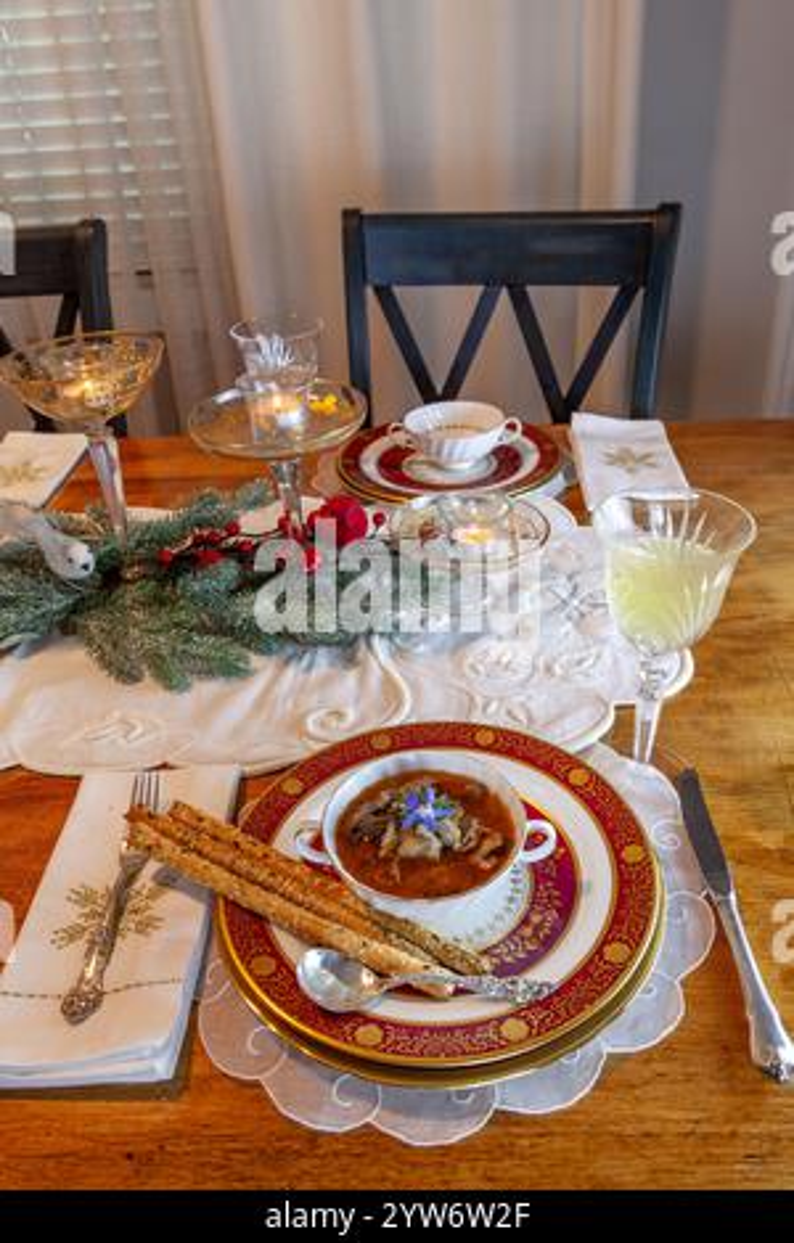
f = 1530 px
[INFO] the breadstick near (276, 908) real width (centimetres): 1.7
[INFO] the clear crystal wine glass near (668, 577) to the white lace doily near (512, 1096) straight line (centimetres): 38.1
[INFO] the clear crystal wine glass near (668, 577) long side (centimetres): 20.0
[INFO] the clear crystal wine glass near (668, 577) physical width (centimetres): 8.8
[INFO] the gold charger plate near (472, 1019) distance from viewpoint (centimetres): 92.5
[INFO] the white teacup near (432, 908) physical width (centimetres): 11.1
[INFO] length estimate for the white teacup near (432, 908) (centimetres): 15.7
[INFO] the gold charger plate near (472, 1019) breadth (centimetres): 27.7
